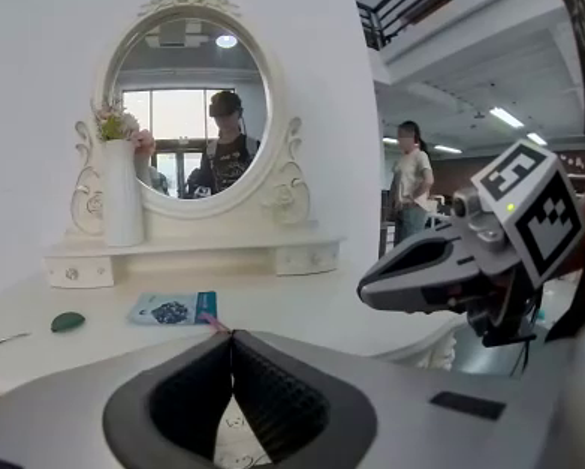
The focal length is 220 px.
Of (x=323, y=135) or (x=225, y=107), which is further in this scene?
(x=323, y=135)

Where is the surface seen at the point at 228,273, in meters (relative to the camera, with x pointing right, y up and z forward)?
(-0.156, -0.098, 0.537)

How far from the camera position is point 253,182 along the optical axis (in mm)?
594

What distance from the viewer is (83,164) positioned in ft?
1.302

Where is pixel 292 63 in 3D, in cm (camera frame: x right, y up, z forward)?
(2.5, 51.1, 59.1)

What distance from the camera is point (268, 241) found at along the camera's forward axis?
20.66 inches

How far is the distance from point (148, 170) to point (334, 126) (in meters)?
0.568

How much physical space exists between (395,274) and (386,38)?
3996 mm

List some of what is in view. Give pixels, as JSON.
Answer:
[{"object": "white wall", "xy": [8, 45]}, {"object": "oval mirror", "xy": [190, 96]}]

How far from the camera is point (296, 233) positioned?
62.1 centimetres

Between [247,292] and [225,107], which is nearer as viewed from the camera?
[247,292]

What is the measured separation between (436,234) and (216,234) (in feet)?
1.605

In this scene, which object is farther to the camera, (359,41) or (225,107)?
(359,41)

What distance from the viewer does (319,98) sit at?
25.53 inches

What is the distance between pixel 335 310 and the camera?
1.298 feet

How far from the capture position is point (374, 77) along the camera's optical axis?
2598mm

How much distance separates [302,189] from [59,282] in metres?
0.674

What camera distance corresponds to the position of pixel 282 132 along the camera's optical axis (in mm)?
601
